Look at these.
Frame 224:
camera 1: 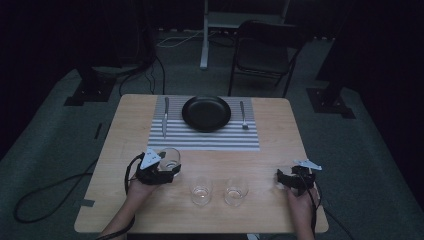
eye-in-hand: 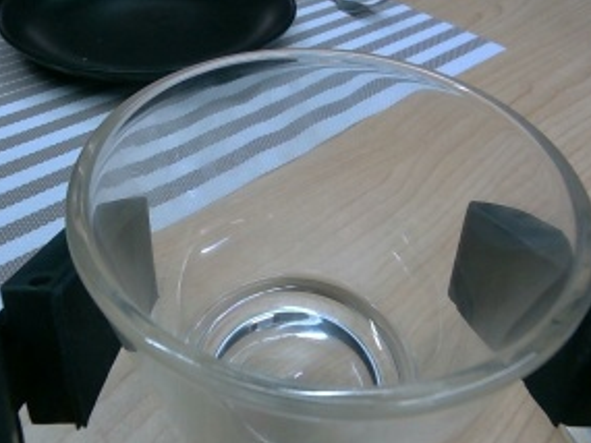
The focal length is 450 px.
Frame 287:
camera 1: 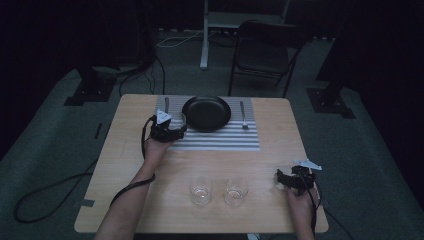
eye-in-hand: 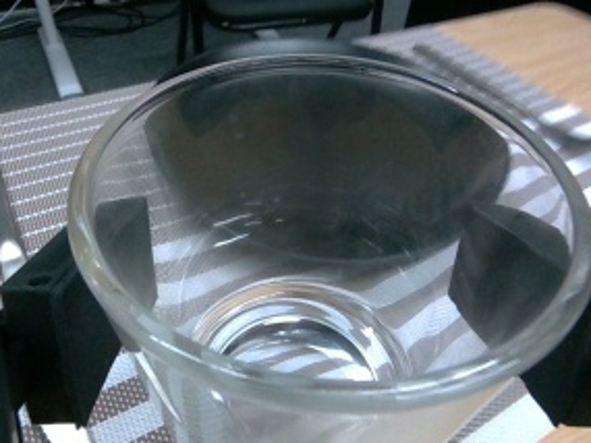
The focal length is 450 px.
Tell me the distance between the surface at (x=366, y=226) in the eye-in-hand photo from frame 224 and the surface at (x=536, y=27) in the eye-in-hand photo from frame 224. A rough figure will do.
approx. 36 centimeters
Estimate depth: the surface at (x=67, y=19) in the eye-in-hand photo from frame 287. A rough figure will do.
approx. 173 centimeters
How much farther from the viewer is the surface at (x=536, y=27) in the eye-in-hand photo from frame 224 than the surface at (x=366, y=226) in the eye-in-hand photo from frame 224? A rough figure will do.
approx. 26 centimeters
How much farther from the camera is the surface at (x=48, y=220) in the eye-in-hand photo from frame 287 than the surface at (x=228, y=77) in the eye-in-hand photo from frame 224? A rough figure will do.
11 centimeters
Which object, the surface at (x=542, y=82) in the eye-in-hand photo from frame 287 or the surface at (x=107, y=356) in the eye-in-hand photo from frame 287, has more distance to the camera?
the surface at (x=542, y=82) in the eye-in-hand photo from frame 287
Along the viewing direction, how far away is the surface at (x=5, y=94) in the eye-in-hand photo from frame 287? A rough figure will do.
approx. 136 centimeters
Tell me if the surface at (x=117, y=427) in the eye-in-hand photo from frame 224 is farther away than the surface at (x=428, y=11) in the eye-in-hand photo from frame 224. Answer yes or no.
no
